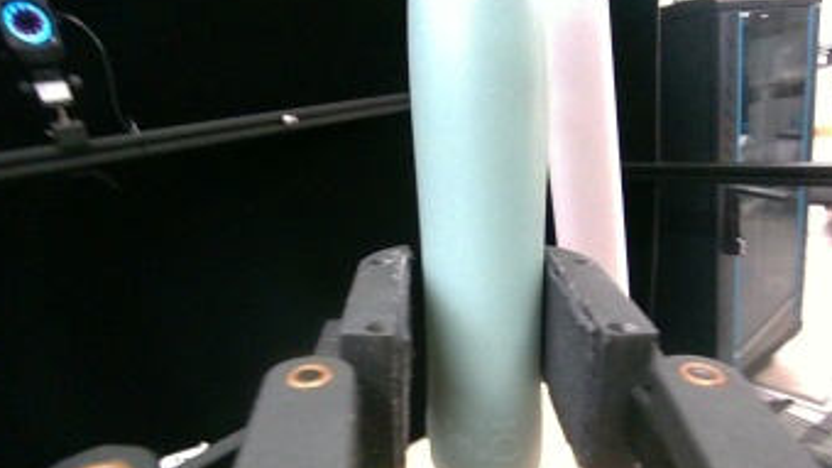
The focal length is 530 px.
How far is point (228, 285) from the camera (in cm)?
110.8
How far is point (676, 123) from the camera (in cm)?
132.4
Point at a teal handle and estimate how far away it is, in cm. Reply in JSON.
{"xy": [475, 28], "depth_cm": 8.3}
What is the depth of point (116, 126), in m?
0.93
